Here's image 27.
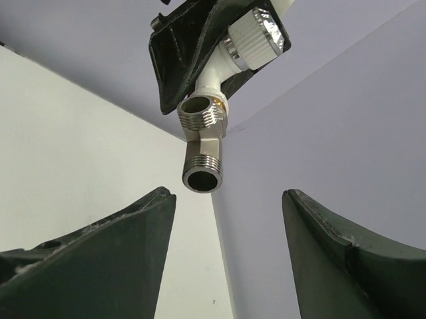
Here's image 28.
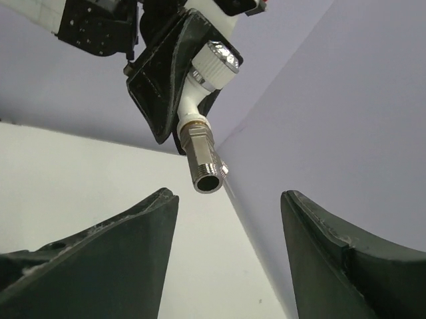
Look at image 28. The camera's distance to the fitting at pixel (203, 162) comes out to 0.187 meters.
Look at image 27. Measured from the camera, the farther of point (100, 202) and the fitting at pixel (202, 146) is point (100, 202).
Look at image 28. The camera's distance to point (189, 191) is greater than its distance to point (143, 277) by 0.805 meters.
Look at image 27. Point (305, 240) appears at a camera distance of 0.104 meters.
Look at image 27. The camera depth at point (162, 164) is 0.873 meters.
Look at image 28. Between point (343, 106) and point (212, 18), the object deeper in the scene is point (343, 106).
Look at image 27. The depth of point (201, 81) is 0.205 meters.
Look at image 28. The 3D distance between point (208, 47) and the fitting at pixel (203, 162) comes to 0.113 meters.
